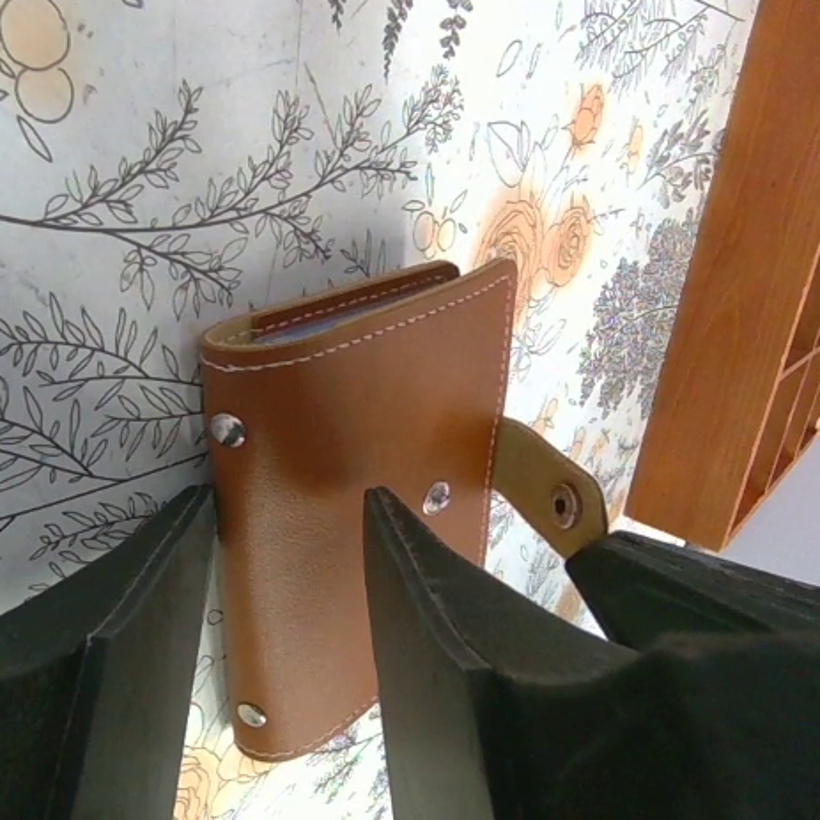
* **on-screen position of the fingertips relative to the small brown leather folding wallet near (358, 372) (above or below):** below
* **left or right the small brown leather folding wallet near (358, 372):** right
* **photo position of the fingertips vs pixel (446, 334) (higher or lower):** lower
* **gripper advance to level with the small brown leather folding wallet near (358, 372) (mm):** 15
